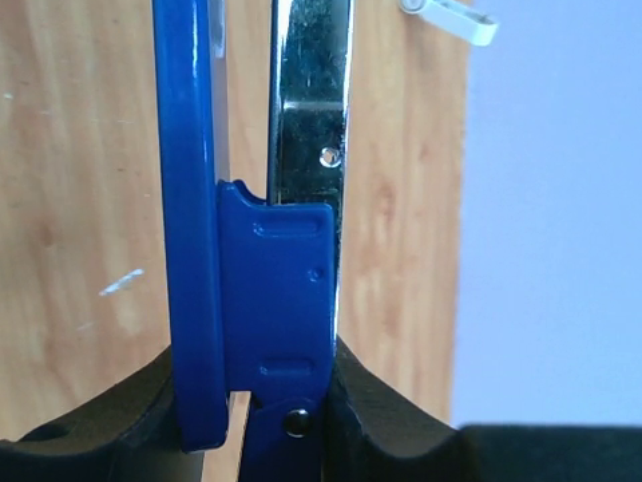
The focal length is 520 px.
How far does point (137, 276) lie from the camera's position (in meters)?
0.279

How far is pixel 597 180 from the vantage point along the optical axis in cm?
49.3

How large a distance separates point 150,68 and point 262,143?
9.0 cm

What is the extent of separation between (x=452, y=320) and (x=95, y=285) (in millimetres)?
456

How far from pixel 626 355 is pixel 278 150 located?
1.739 feet

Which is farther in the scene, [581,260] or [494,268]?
[494,268]

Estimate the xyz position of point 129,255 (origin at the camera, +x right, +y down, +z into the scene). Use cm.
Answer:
(-10.3, 0.8, 27.3)

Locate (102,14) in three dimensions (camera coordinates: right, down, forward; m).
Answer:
(-0.103, -0.107, 0.243)

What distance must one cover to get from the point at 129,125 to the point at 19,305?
103 millimetres

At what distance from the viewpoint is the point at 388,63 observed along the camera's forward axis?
43.3 cm

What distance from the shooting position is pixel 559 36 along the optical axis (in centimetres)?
48.5

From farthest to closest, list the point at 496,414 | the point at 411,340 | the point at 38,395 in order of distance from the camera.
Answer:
the point at 496,414 → the point at 411,340 → the point at 38,395

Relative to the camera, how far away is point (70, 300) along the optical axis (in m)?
0.250

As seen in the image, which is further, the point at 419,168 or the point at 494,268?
the point at 494,268

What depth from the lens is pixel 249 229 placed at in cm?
9.2

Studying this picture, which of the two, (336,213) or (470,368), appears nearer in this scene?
(336,213)

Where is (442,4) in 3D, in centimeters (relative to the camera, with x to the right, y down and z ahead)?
(9.3, -18.2, 41.6)

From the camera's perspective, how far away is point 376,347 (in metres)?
0.494

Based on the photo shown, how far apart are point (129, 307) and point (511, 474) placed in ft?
0.895

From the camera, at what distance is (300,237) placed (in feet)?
0.307

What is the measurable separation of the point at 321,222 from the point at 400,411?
3.5cm

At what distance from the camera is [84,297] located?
257 millimetres

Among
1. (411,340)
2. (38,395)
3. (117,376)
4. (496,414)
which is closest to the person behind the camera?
(38,395)
